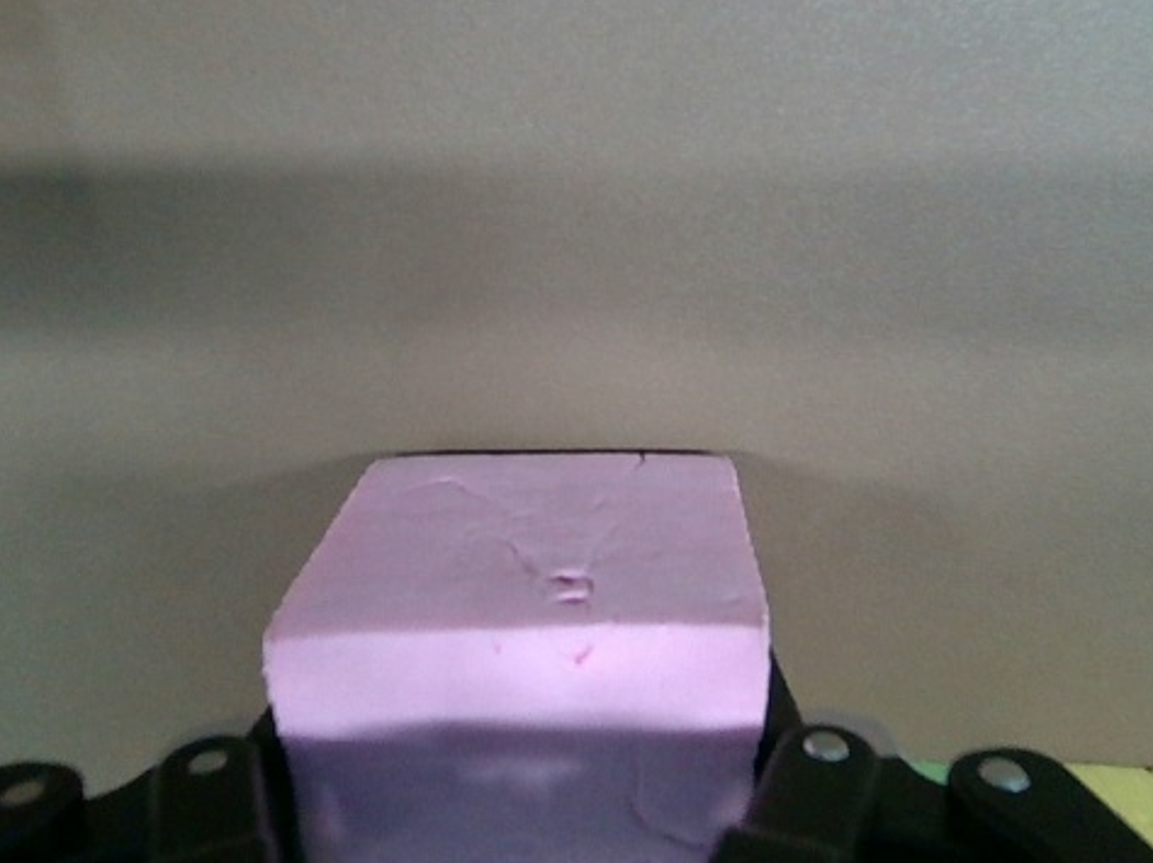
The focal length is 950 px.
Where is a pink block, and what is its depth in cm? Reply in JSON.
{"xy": [519, 642], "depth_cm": 11.1}
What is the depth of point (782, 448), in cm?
17.4
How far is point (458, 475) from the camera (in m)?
0.16
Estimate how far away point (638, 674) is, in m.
0.11
